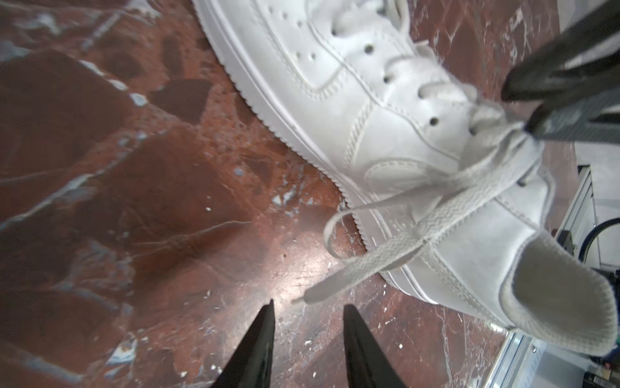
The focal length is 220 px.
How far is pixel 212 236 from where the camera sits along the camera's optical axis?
0.129 m

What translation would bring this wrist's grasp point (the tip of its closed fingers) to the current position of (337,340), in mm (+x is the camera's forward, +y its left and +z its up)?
(81, -24, -59)

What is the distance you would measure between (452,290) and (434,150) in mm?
84

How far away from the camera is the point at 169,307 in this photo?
119 millimetres

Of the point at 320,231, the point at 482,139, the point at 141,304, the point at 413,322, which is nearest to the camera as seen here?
the point at 482,139

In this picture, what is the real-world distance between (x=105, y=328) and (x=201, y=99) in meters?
0.120

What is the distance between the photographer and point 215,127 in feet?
0.421

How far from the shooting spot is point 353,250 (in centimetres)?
18.1

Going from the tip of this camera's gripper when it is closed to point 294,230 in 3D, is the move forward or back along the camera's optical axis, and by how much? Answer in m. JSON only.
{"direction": "forward", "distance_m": 0.060}

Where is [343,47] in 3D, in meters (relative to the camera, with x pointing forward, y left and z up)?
(0.088, -0.014, 0.055)

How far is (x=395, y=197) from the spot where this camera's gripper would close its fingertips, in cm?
6.9

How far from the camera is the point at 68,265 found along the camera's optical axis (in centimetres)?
10.0

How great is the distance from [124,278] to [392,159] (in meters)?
0.143

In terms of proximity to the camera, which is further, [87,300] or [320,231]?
[320,231]

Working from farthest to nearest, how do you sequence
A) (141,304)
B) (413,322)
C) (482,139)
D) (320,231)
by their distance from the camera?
(413,322) → (320,231) → (141,304) → (482,139)

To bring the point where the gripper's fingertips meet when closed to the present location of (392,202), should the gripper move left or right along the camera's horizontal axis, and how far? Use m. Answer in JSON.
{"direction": "right", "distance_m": 0.044}

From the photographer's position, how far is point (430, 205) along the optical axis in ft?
0.323

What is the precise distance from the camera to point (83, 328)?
0.338ft

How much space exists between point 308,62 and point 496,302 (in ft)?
0.464

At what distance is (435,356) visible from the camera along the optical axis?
0.789 ft

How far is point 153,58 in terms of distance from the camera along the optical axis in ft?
0.371

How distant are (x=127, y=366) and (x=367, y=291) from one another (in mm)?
164

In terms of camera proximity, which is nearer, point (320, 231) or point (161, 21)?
point (161, 21)

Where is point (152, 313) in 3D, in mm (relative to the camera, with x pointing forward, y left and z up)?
(116, 83, -60)

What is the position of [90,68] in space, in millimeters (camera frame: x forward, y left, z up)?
(102, 102, 55)

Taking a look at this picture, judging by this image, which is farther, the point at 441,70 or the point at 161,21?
the point at 161,21

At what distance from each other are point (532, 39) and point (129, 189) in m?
0.555
